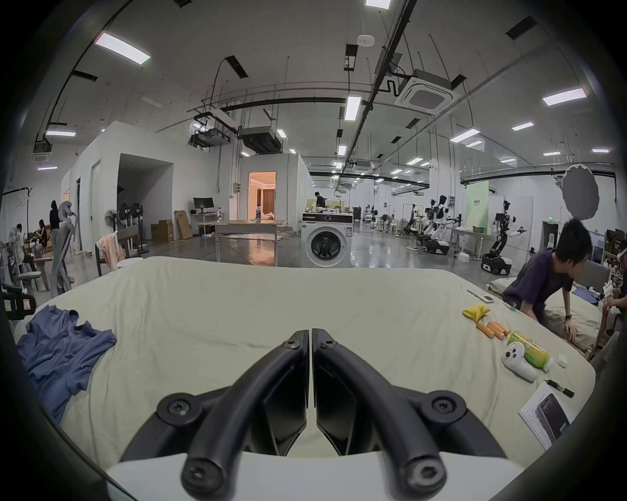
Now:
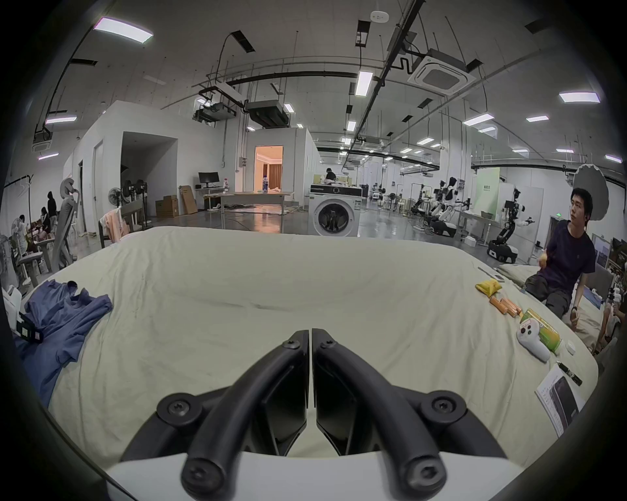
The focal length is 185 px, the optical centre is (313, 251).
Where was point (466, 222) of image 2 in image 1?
[458, 239]
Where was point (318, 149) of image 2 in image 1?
[311, 173]
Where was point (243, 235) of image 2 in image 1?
[237, 268]
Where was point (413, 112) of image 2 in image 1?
[401, 133]
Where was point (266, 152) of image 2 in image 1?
[260, 177]
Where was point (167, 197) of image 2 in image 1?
[162, 221]
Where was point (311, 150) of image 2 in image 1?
[303, 175]
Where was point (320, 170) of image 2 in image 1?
[312, 194]
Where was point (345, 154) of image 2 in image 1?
[337, 177]
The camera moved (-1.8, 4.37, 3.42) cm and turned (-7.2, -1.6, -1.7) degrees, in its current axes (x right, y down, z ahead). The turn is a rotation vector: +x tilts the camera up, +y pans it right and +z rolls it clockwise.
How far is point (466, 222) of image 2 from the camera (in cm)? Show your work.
In image 1: (458, 239)
Lens distortion: too large to triangulate
Estimated depth ≈ 485.6 cm
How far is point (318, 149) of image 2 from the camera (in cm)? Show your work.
In image 1: (311, 173)
Lens distortion: too large to triangulate
Estimated depth ≈ 745.3 cm
